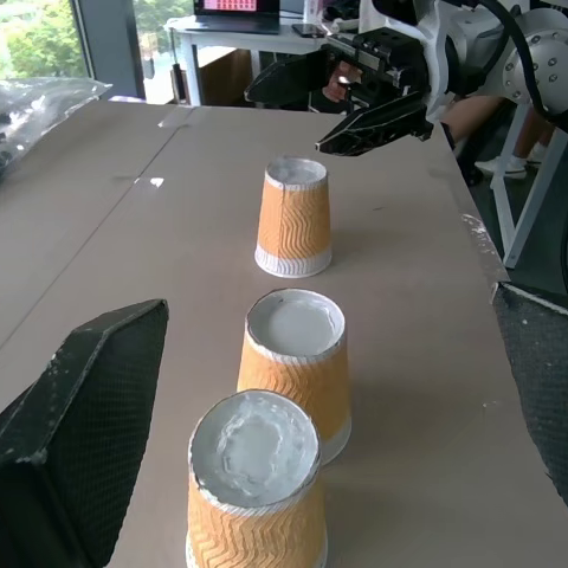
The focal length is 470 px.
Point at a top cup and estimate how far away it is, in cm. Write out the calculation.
Position in the image: (294, 249)
Endpoints: (292, 157), (292, 277)
Size in pixels = 277 - 157 = 120 px
Physical size ~ 10.1 cm
Distance from the camera = focal length * physical size / size in pixels = 470 * 10.1 / 120 = 39.6 cm
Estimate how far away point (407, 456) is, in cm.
27.0
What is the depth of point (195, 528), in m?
0.189
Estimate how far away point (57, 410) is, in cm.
6.1
